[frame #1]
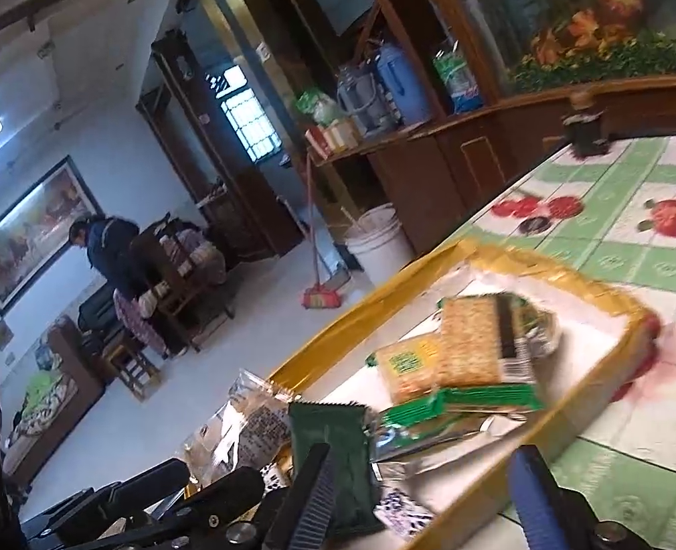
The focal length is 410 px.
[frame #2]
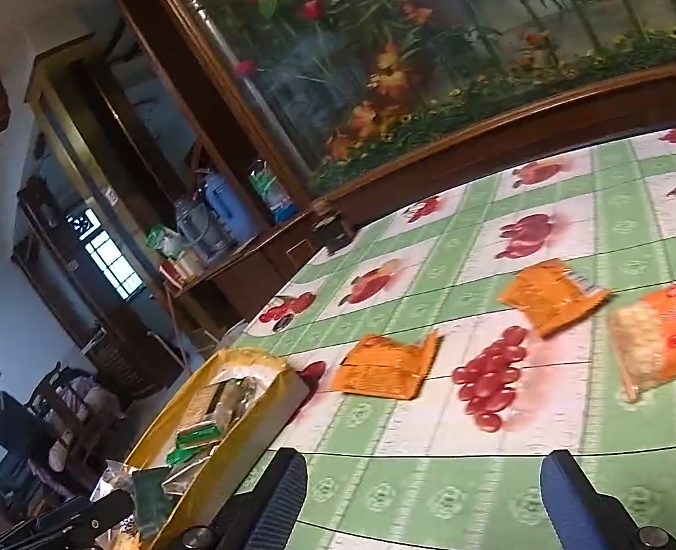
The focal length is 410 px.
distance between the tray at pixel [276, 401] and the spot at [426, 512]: 7 inches
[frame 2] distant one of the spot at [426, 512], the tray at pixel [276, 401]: The tray at pixel [276, 401]
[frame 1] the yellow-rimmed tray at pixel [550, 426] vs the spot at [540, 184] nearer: The yellow-rimmed tray at pixel [550, 426]
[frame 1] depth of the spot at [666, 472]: 5 inches
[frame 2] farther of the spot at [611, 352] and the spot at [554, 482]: The spot at [611, 352]
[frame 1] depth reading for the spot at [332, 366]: 13 inches
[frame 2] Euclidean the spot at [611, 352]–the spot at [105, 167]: 97 inches
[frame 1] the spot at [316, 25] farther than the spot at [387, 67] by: 19 inches
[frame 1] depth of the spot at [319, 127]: 78 inches
